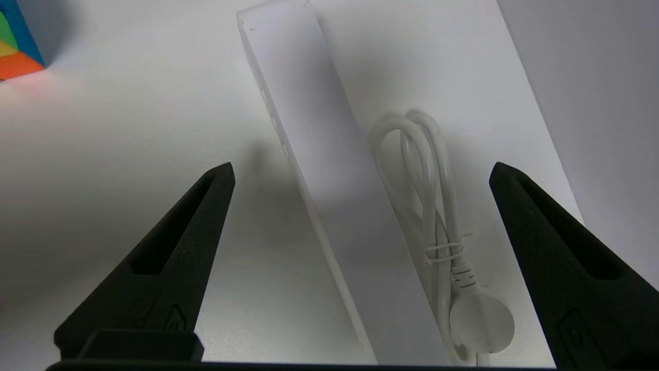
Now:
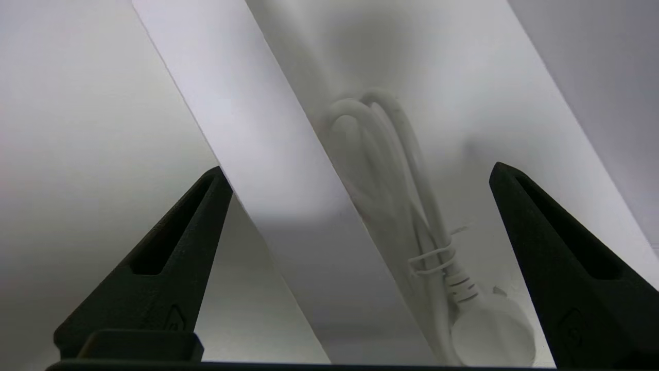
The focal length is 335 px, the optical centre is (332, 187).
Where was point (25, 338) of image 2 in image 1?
[121, 256]
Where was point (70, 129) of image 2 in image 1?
[186, 100]
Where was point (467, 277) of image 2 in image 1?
[469, 269]
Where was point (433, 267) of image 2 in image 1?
[444, 257]
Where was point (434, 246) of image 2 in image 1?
[448, 241]
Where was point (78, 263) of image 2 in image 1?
[171, 205]
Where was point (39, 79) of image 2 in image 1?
[171, 58]
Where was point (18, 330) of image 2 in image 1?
[117, 248]
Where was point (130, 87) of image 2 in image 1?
[236, 77]
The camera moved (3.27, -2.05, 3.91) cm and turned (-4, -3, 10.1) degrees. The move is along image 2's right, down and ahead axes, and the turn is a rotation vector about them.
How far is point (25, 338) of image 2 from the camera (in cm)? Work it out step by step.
Match in image 1: (121, 256)
Lens distortion: small
Corrected for the turn = (121, 256) rotated by (4, 3, -10.1) degrees = (160, 263)
Disparity in x = 160 - 25 = 135 px
Pixels from centre = 160 - 332 = -172 px
Depth = (focal length * move right - pixels from centre * move ahead) / disparity = (335 * 3.27 - (-172) * 3.91) / 135 = (1095.45 - (-672.52)) / 135 = 1767.97 / 135 = 13.1 cm
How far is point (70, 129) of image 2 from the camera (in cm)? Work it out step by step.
Match in image 1: (186, 100)
Lens distortion: small
Corrected for the turn = (186, 100) rotated by (4, 3, -10.1) degrees = (189, 102)
Disparity in x = 189 - 70 = 119 px
Pixels from centre = 189 - 332 = -143 px
Depth = (focal length * move right - pixels from centre * move ahead) / disparity = (335 * 3.27 - (-143) * 3.91) / 119 = (1095.45 - (-559.13)) / 119 = 1654.58 / 119 = 13.9 cm
